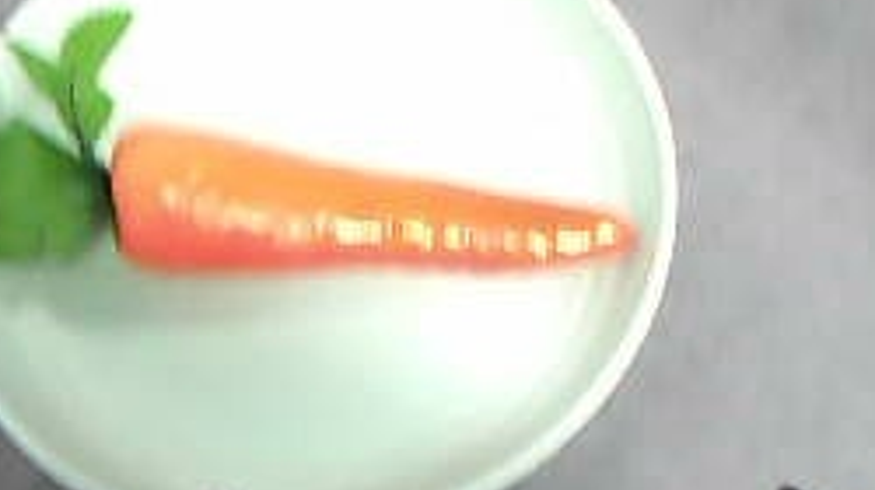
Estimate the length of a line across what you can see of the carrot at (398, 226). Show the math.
Actual size ~ 13.9 cm
Edges: (110, 190), (620, 254)
Apparent size = sqrt((620 - 110)**2 + (254 - 190)**2) = 514 px
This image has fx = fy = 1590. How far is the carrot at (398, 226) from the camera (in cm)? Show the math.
Distance from the camera = focal length * actual size / apparent size = 1590 * 13.9 / 514 = 43.0 cm
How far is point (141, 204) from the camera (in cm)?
42.2
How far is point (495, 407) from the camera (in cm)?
42.9
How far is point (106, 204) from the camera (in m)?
0.448
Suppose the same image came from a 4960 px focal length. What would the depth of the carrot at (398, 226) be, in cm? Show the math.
Distance from the camera = focal length * actual size / apparent size = 4960 * 13.9 / 514 = 134.1 cm
